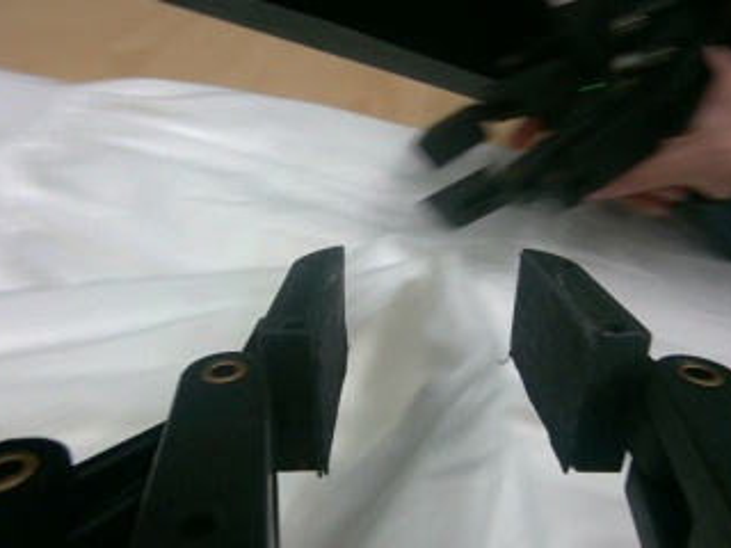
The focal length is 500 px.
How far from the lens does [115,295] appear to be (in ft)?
0.796

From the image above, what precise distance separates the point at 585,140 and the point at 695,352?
0.405ft

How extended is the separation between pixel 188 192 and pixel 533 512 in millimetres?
237

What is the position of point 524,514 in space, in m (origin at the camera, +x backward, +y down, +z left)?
(-0.191, 0.095, -0.062)

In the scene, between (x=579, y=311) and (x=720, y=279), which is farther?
(x=720, y=279)

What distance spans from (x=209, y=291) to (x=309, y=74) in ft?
0.638

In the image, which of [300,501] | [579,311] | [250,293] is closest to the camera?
[579,311]

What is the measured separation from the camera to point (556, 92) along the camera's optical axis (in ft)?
0.753

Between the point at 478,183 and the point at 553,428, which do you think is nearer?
the point at 553,428

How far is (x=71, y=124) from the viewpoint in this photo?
1.033ft

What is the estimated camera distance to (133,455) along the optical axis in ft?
0.220

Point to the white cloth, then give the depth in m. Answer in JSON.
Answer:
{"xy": [74, 227], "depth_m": 0.267}

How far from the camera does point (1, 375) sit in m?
0.216

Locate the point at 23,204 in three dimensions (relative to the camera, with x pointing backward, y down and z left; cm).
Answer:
(-27.4, -3.8, 18.4)

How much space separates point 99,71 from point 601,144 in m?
0.328

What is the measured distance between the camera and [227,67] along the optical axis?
359mm

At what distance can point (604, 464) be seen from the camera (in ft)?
0.256

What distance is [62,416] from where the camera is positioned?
0.208m
